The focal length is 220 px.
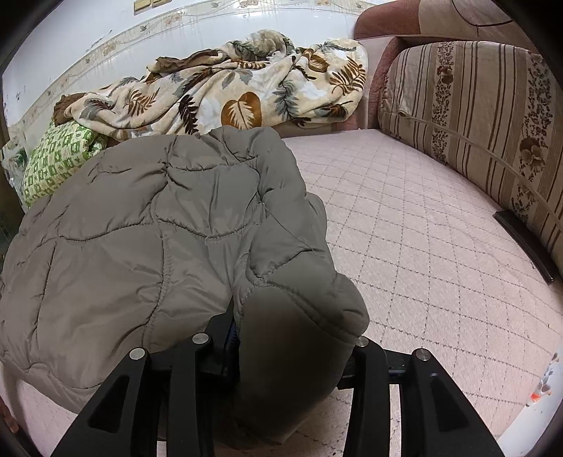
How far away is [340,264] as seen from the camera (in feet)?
0.65

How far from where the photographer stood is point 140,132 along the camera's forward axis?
0.43 metres

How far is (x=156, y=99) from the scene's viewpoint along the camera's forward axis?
1.510ft

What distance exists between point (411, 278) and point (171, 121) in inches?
24.05

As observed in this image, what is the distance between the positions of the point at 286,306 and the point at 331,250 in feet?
0.50

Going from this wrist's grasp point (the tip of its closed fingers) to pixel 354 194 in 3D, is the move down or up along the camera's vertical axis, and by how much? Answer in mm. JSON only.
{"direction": "up", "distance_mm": 104}

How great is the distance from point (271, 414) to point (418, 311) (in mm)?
146

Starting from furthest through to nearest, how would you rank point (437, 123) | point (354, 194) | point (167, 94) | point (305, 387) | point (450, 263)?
point (167, 94), point (437, 123), point (354, 194), point (450, 263), point (305, 387)

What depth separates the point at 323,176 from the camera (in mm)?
328

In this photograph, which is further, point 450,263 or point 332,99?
point 332,99

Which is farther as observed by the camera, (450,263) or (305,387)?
(450,263)

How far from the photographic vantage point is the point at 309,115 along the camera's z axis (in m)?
0.47

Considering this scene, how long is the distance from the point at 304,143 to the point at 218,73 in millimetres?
339

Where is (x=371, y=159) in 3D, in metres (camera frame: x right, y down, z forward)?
(0.185, -0.163, 0.376)

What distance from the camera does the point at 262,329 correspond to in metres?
0.07

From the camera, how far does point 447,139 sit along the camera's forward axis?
1.063 feet

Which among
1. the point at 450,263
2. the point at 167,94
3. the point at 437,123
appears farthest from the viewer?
the point at 167,94

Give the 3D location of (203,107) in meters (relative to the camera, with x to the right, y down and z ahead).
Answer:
(-0.195, -0.357, 0.465)

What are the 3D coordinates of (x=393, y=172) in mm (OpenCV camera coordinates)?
(208, -125, 332)

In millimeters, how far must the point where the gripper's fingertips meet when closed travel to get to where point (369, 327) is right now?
78

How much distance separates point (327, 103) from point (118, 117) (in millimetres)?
573

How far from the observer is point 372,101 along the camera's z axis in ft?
1.71

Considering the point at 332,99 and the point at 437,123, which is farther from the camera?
the point at 332,99

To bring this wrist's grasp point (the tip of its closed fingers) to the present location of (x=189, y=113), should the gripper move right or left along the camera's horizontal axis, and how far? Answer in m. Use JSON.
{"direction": "left", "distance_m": 0.232}

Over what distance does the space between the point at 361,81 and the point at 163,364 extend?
2.267ft

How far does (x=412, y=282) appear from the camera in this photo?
0.553ft

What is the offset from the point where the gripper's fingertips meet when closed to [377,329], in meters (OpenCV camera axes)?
(0.076, 0.031, 0.014)
